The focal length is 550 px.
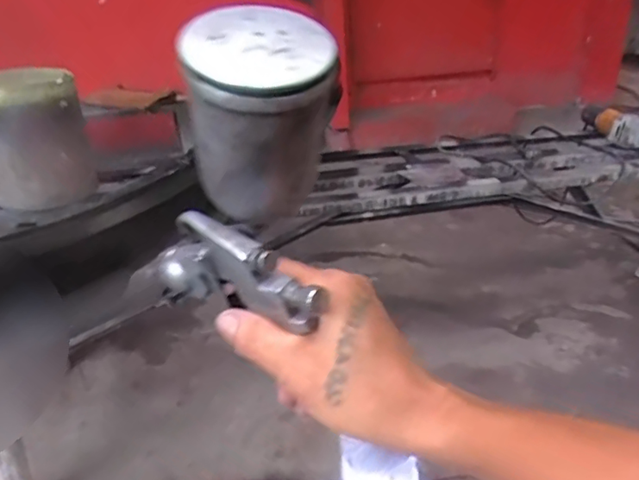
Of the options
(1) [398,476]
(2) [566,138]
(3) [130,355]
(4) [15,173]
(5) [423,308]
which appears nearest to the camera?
(1) [398,476]

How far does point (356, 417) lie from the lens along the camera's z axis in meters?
0.288

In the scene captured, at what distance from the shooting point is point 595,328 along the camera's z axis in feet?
4.484

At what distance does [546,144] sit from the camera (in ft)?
3.903

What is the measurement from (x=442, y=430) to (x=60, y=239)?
46.5 cm

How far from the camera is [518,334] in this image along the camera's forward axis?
133.9cm

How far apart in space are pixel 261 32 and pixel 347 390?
19.3 centimetres

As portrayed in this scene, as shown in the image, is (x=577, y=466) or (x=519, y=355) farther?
(x=519, y=355)

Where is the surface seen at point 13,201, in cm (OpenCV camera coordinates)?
(-52.0, -6.5, 97.1)

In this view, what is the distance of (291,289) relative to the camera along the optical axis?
295 mm

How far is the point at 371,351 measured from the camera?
289mm

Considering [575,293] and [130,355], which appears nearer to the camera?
[130,355]

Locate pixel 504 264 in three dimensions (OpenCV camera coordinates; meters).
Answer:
(0.554, 0.074, 1.617)

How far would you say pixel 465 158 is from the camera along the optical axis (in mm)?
1106

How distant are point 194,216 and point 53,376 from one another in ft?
3.323

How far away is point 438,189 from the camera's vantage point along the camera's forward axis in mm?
979

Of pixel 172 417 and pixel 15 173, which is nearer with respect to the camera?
pixel 15 173

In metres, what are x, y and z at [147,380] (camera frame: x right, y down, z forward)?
(-0.391, 0.321, 1.283)

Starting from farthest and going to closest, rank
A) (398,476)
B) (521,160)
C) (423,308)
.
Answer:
1. (423,308)
2. (521,160)
3. (398,476)

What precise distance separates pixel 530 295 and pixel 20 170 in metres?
1.259

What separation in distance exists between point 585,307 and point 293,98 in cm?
139.5

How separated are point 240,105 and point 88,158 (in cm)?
80.8

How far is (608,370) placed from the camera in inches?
48.86
